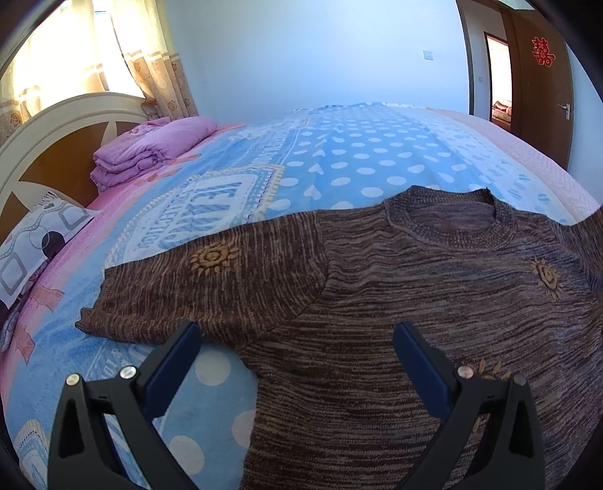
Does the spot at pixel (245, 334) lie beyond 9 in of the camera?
no

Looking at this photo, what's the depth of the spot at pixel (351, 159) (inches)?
15.9 in

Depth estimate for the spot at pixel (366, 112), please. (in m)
0.803 m

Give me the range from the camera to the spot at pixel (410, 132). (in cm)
49.5 cm

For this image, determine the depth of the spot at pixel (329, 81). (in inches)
61.3 in

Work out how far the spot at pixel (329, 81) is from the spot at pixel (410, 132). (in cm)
159.6 cm

